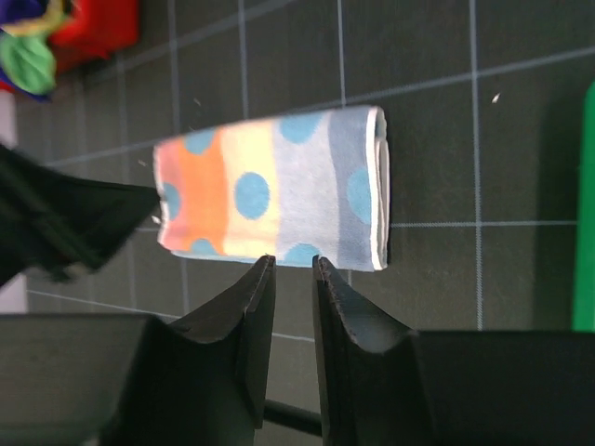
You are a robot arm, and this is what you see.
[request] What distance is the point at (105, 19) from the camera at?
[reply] The camera is 410 mm from the point at (105, 19).
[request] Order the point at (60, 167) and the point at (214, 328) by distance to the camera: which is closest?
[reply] The point at (214, 328), it seems.
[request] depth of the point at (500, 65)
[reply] Roughly 252 mm from the viewpoint.
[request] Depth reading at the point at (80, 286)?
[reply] 559 mm, roughly.
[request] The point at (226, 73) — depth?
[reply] It's 383 mm away.
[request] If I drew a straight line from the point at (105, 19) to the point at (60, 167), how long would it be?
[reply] About 268 mm apart.
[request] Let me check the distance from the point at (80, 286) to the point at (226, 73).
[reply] About 406 mm, straight-line.
